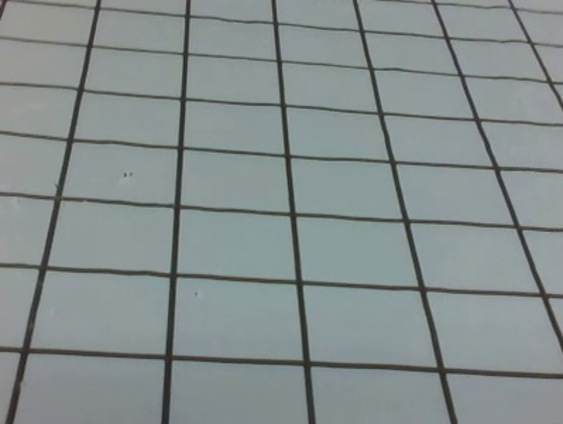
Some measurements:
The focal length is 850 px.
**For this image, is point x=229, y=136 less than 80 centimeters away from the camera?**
Yes.

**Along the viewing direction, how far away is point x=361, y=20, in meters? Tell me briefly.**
In camera coordinates, point x=361, y=20 has a depth of 0.516 meters.

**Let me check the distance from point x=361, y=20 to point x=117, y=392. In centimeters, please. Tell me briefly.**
The segment joining point x=361, y=20 and point x=117, y=392 has a length of 30.3 centimeters.

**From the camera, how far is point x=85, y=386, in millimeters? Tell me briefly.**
The camera is separated from point x=85, y=386 by 292 millimeters.

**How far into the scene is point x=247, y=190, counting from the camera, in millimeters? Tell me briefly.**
Point x=247, y=190 sits 384 millimeters from the camera.

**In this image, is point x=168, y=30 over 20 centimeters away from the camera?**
Yes.

